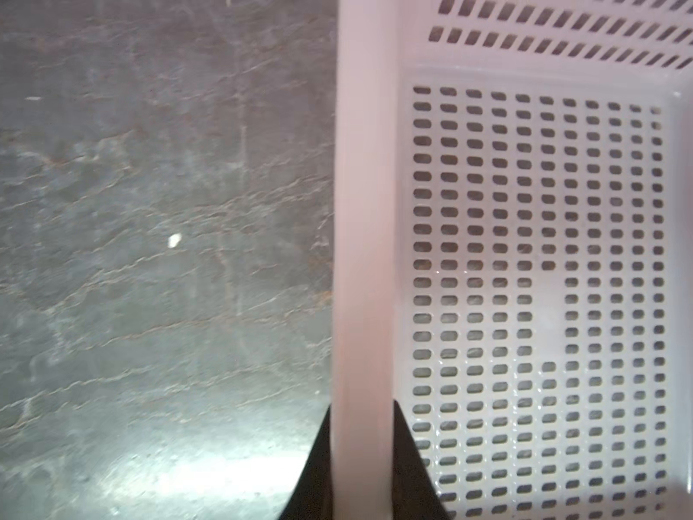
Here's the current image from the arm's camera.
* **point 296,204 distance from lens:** 0.170 meters.
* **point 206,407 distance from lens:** 0.166 meters.
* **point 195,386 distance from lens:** 0.165 meters.
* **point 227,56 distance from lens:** 0.168 meters.
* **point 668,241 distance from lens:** 0.167 meters.
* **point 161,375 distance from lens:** 0.164 meters.
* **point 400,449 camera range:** 0.073 meters.
